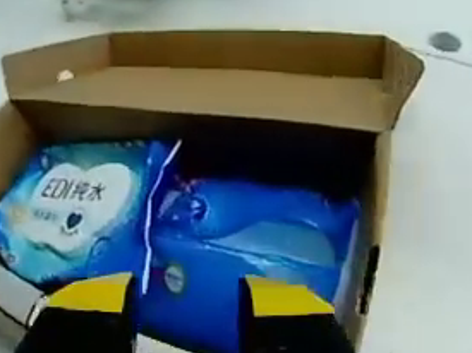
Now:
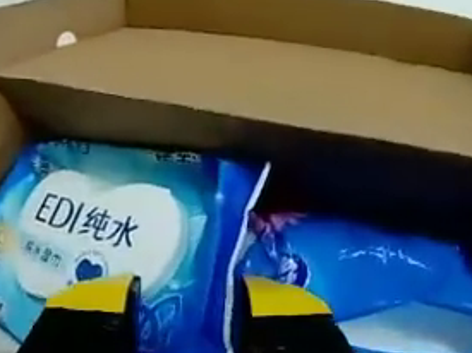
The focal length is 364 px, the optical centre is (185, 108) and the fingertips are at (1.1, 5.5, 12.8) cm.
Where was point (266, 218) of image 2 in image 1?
[188, 180]
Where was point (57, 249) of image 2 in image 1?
[55, 211]
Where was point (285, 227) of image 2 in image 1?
[197, 184]
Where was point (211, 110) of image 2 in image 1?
[165, 111]
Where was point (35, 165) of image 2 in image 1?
[43, 163]
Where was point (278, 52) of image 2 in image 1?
[217, 75]
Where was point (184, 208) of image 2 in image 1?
[133, 173]
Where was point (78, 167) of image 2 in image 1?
[72, 159]
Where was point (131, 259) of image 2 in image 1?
[100, 208]
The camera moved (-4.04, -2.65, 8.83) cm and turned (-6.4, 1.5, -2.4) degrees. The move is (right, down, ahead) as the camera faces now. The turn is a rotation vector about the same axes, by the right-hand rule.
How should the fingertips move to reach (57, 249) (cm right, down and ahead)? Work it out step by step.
Same point in image 1: (55, 211)
Lens distortion: large, but it has little effect on this depth
Corrected for the turn = (55, 211) rotated by (6.4, -1.5, 2.4) degrees = (44, 163)
Disparity in y = 163 − 249 = -86 px
Pixels from centre = 163 − 108 = 55 px
Depth = (focal length × move down − pixels from centre × move ahead) / disparity = (364 × (-2.65) − 55 × 8.83) / (-86) = (-964.6 − 485.65) / (-86) = -1450.25 / (-86) = 16.9 cm
Right of the camera ≈ -6.6 cm
Down from the camera ≈ 7.3 cm
From the fingertips = (right, down, depth) − fingertips = (-6.6, 7.3, 16.9) − (1.1, 5.5, 12.8) = (-7.7, 1.8, 4.1) cm
Between the fingers? no
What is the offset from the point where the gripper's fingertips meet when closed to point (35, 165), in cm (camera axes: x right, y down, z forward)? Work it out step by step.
Same point in image 1: (43, 163)
Lens distortion: large, but it has little effect on this depth
Corrected for the turn = (43, 163) rotated by (6.4, -1.5, 2.4) degrees = (32, 116)
Disparity in y = 116 − 165 = -49 px
Pixels from centre = 116 − 108 = 8 px
Depth = (focal length × move down − pixels from centre × move ahead) / disparity = (364 × (-2.65) − 8 × 8.83) / (-49) = (-964.6 − 70.64) / (-49) = -1035.24 / (-49) = 21.1 cm
Right of the camera ≈ -9.4 cm
Down from the camera ≈ 3.6 cm
From the fingertips = (right, down, depth) − fingertips = (-9.4, 3.6, 21.1) − (1.1, 5.5, 12.8) = (-10.5, -1.9, 8.3) cm
Between the fingers? no
